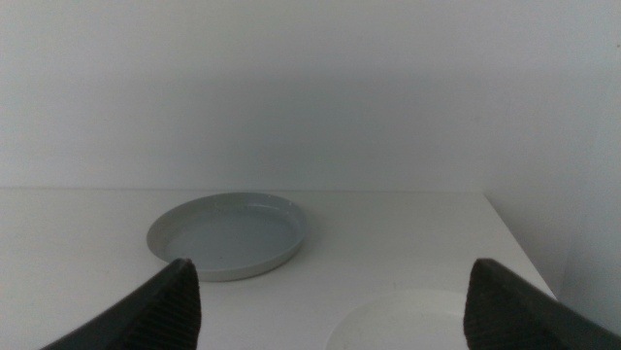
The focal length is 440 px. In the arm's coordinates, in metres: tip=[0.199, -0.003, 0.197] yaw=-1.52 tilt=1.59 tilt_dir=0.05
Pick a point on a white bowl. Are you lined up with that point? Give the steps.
White bowl: pixel (403, 320)
Spot straight below the gripper: below the image
Gap right in the image ≈ 0.074 m
Gap up in the image ≈ 0.232 m
Image right, in the arm's axes = (cos(yaw), sin(yaw)) = (cos(-1.52), sin(-1.52)) = (0.051, -0.999)
Image up, in the arm's axes = (-sin(yaw), cos(yaw)) = (0.999, 0.051)
Move = gap right × image right + gap up × image up = 0.074 × (0.051, -0.999) + 0.232 × (0.999, 0.051) = (0.236, -0.062) m
New position = tip + move = (0.199, -0.003) + (0.236, -0.062) = (0.435, -0.065) m
Distance to move = √(0.236² + (-0.062)²) = 0.244 m
Lined up (within 0.02 m)? 0.244 ≥ 0.02, so no
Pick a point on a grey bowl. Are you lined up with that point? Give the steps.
Grey bowl: pixel (229, 234)
Spot straight below the gripper: below the image
Gap right in the image ≈ -0.111 m
Gap up in the image ≈ 0.393 m
Image right, in the arm's axes = (cos(yaw), sin(yaw)) = (cos(-1.52), sin(-1.52)) = (0.051, -0.999)
Image up, in the arm's axes = (-sin(yaw), cos(yaw)) = (0.999, 0.051)
Move = gap right × image right + gap up × image up = -0.111 × (0.051, -0.999) + 0.393 × (0.999, 0.051) = (0.387, 0.131) m
New position = tip + move = (0.199, -0.003) + (0.387, 0.131) = (0.586, 0.128) m
Distance to move = √(0.387² + 0.131²) = 0.409 m
Lined up (within 0.02 m)? 0.409 ≥ 0.02, so no
